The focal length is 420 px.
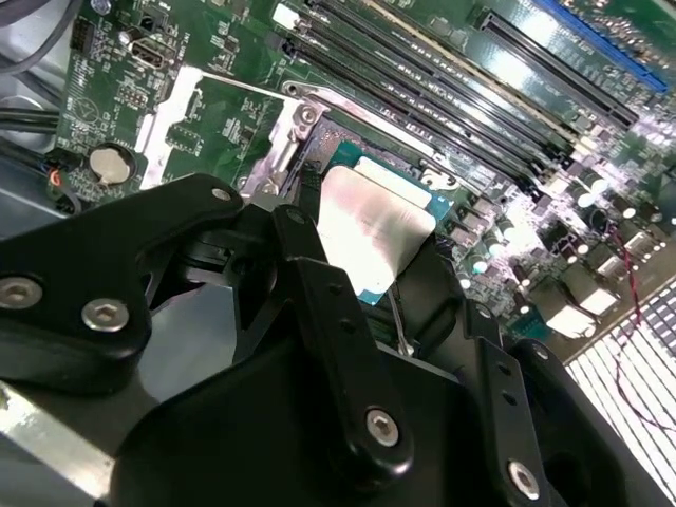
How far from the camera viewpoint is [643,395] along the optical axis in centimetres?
20.3

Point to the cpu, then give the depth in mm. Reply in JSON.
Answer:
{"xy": [370, 226], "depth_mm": 148}

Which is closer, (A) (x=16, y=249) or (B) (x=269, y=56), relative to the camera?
(A) (x=16, y=249)

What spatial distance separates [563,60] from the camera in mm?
184

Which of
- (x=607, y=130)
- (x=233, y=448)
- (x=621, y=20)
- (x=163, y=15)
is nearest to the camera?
(x=233, y=448)

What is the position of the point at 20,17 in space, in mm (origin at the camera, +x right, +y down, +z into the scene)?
(-108, -80, 142)

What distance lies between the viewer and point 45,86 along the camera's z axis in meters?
0.214

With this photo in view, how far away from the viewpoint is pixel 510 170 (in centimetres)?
21.5

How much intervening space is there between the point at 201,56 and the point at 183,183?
12.0 cm

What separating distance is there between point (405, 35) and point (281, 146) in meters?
0.076

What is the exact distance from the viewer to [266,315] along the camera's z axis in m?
0.094

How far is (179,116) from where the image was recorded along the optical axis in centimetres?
16.2

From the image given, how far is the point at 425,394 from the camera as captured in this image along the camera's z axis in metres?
0.082

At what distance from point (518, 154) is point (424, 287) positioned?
4.40 inches

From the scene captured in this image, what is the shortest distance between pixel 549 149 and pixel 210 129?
0.169 meters

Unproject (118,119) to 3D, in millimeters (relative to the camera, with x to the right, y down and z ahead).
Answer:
(-108, -66, 207)

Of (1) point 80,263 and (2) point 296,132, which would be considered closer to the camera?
(1) point 80,263

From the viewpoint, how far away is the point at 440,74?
0.190m
